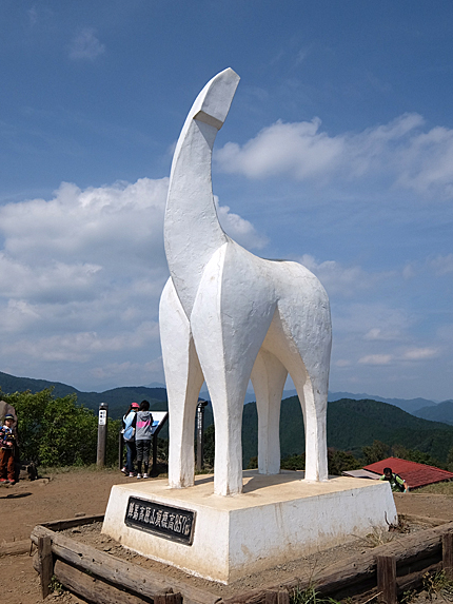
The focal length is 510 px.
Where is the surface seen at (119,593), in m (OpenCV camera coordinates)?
(-0.85, 2.32, 4.03)

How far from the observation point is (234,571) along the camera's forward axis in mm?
4135

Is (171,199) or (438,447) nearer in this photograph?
(171,199)

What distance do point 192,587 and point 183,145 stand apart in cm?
414

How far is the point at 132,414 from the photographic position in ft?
33.8

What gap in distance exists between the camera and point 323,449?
6089 mm

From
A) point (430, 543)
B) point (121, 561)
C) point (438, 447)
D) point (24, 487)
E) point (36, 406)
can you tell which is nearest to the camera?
point (121, 561)

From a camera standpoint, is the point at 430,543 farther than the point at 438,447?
No

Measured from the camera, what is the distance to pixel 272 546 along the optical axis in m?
4.48

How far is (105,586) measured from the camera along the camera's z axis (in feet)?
13.8

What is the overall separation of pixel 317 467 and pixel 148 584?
280 centimetres

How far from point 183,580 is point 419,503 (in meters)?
5.93

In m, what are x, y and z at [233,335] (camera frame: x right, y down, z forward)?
(0.07, 0.33, 5.06)

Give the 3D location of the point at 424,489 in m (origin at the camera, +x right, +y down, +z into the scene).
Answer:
(4.22, 4.01, 10.77)

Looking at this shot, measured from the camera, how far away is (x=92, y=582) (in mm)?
4359

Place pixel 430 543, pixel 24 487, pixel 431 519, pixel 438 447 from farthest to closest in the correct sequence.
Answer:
pixel 438 447
pixel 24 487
pixel 431 519
pixel 430 543

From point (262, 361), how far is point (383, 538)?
2598mm

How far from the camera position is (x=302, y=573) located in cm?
388

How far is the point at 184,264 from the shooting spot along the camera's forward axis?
5444 millimetres

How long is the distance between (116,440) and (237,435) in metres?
12.8

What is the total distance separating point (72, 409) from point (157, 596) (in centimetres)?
1262

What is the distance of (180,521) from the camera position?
4.62 metres

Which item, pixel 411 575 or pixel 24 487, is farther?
pixel 24 487
